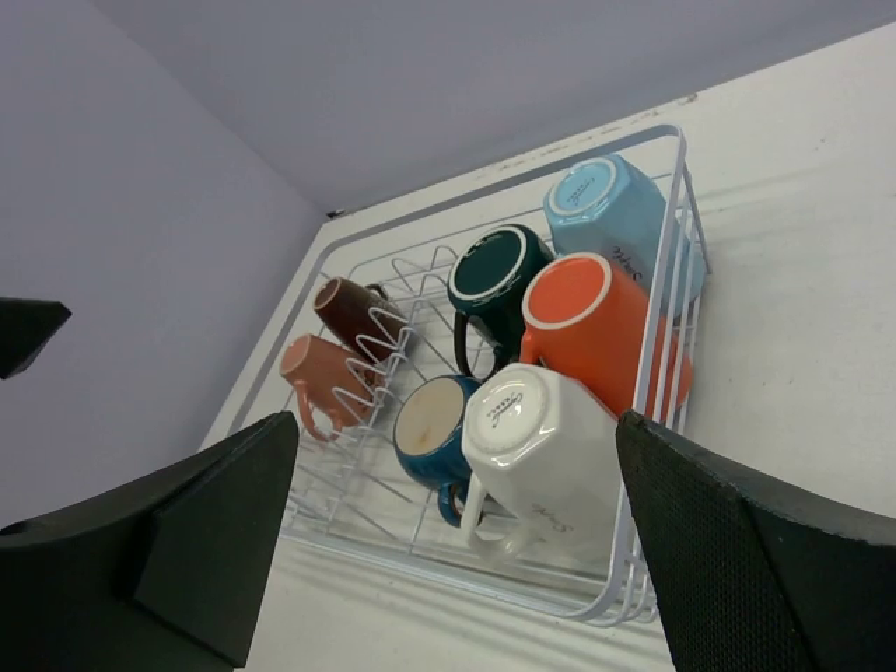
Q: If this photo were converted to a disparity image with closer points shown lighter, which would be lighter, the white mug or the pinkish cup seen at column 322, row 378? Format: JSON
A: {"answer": "the white mug"}
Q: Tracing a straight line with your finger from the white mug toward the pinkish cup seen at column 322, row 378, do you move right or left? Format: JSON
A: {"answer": "left"}
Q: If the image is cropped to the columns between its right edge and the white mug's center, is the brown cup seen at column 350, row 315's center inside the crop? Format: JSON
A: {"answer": "no"}
